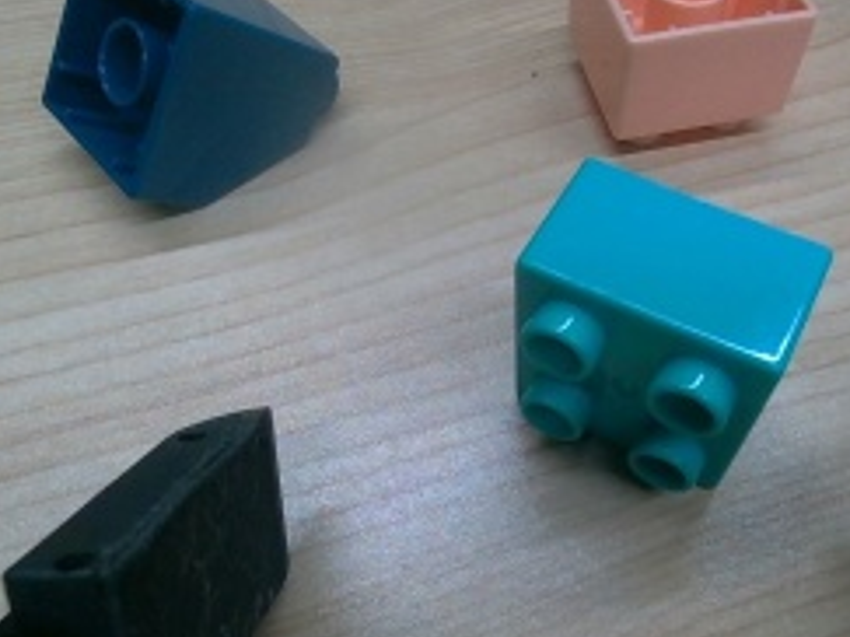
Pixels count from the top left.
[request] Moving your eyes upward from the bottom of the picture, which do you hit first: the teal brick at 666,320 or the salmon brick at 690,50?
[reply] the teal brick
[request] Laying a cloth over one half of the frame, left or right, which half leaves the navy wedge uncovered?
[reply] right
[request] Of the salmon brick at 690,50 or the navy wedge, which would a left-moving sweep hit last?
[reply] the navy wedge
[request] Scanning the photo from top to bottom, which of the salmon brick at 690,50 or the teal brick at 666,320 would you reach last?
[reply] the teal brick
